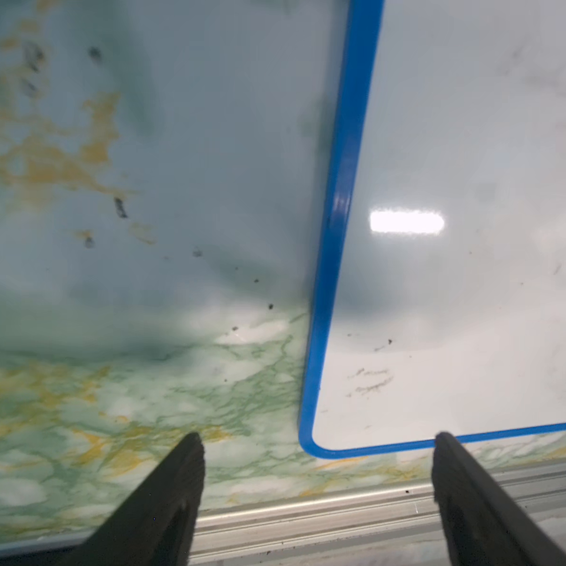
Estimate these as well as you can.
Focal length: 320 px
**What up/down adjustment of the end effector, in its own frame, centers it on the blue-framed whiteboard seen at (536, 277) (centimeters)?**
The gripper's vertical error to the blue-framed whiteboard seen at (536, 277), expressed in its own frame, is 3.5 centimeters up.

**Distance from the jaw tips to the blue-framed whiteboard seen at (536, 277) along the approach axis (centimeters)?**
I'd say 3.6 centimeters.

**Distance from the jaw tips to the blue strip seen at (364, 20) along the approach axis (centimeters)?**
I'd say 1.6 centimeters.

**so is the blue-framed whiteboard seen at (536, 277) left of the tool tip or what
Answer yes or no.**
No.

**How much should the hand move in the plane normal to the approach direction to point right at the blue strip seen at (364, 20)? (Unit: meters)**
To center the blue strip seen at (364, 20) on the tool axis, the gripper moves 0.010 meters to the right and 0.100 meters up.

